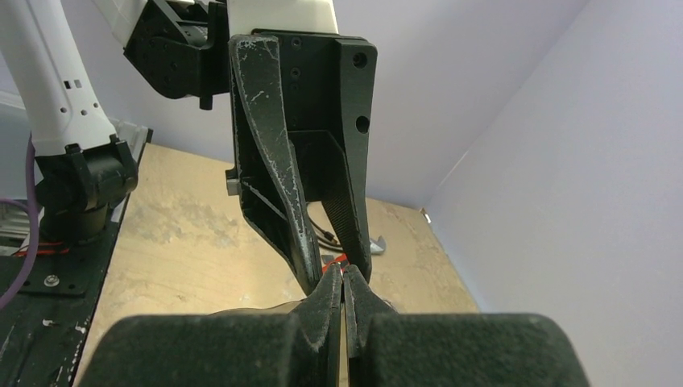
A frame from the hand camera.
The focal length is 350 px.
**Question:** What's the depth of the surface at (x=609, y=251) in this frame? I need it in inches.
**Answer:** 24.3 in.

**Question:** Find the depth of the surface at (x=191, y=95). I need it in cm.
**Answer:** 26.5 cm.

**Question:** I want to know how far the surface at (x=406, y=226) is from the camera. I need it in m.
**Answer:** 0.910 m.

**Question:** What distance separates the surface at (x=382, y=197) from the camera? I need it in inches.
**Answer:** 38.7 in.

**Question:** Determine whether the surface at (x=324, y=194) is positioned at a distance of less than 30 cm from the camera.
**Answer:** Yes.

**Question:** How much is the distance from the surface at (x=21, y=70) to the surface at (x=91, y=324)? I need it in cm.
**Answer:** 27.7 cm.

